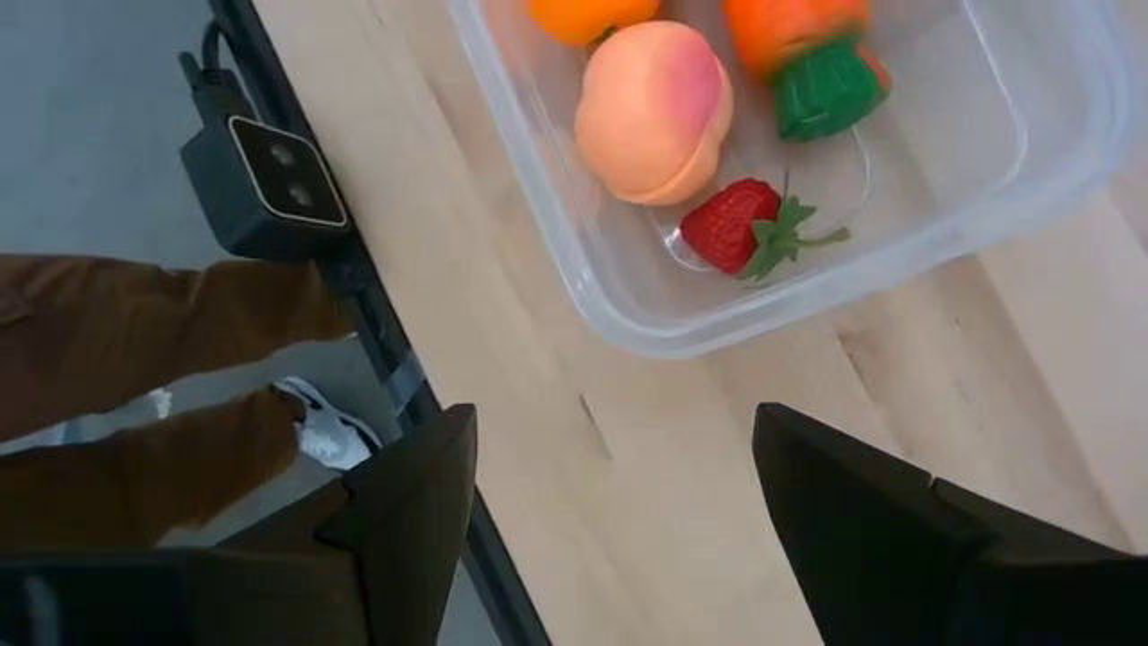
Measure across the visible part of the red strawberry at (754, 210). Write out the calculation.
Physical span ~ 3.0 cm
Edge pixels: (741, 181), (779, 263)
Span in the image = sqrt((779 - 741)**2 + (263 - 181)**2) = 90 px
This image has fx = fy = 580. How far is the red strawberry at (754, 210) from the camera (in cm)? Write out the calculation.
Depth = focal length * physical span / span in the image = 580 * 3.0 / 90 = 19.3 cm
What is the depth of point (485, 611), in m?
0.239
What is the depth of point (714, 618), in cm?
21.5
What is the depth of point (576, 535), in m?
0.229
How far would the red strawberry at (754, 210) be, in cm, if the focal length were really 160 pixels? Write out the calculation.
Depth = focal length * physical span / span in the image = 160 * 3.0 / 90 = 5.3 cm
